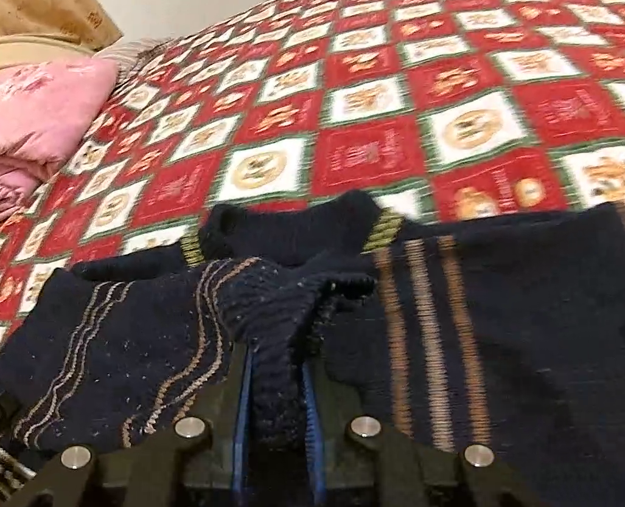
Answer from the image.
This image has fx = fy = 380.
1. How far back from the lens is the surface at column 232, row 24?
It's 86.1 centimeters away.
2. Between the surface at column 23, row 74 and the surface at column 291, row 158, which is nearer the lens?
Going with the surface at column 291, row 158.
3. How far is the surface at column 460, row 295 located from the surface at column 332, row 500?
About 14.2 centimeters, straight-line.
4. Check whether the distance from the camera to the surface at column 332, row 500 exceeds 5 centimeters. (Y/N)
Y
5. How do the surface at column 563, row 120 and the surface at column 460, row 295 compare, which is closer to the camera?
Looks like the surface at column 460, row 295.
6. Camera-to-surface at column 544, row 147 range?
About 23.1 centimeters.
7. Please compute the straight-line distance between the surface at column 544, row 147 and the surface at column 291, row 158.
They're about 21.7 centimeters apart.
